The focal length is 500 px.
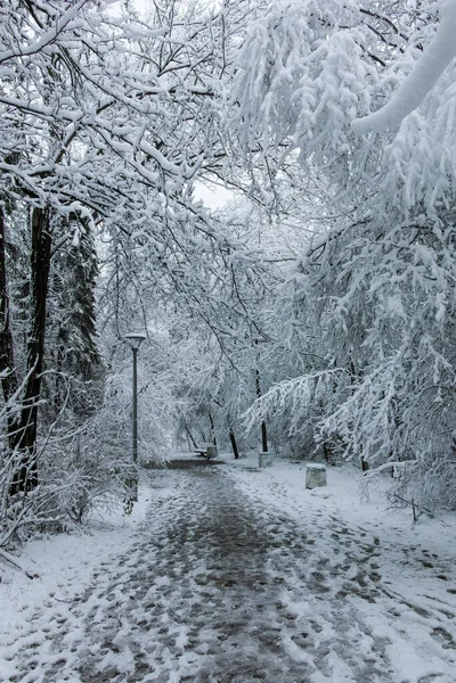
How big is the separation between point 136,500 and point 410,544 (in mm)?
6562

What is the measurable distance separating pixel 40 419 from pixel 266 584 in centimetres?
643

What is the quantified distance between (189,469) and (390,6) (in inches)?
788

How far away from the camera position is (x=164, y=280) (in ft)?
26.0

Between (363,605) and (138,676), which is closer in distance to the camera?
(138,676)

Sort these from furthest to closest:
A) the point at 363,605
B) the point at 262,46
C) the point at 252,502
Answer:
1. the point at 252,502
2. the point at 363,605
3. the point at 262,46

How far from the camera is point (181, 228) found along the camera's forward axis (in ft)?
20.0

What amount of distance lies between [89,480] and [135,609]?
11.4 ft

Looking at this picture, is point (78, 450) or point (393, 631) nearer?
point (393, 631)

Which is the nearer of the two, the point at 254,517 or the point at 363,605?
the point at 363,605

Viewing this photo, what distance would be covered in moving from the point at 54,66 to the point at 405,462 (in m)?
6.41

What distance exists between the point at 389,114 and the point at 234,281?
175 inches

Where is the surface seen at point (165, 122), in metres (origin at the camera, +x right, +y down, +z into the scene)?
(-0.68, -2.41, 5.45)

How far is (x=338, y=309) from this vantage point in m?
4.82

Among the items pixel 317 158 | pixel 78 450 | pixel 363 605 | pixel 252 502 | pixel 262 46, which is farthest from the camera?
pixel 252 502

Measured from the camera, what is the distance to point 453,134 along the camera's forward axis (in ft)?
8.93

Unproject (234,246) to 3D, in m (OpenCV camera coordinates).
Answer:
(0.07, -1.14, 5.93)

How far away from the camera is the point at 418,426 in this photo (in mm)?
5855

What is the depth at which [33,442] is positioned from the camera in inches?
282

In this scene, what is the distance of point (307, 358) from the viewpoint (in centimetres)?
1736

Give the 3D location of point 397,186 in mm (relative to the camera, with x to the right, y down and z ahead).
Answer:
(1449, -1332, 4250)

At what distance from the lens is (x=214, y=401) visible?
93.5 feet

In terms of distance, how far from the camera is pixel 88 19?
3941mm
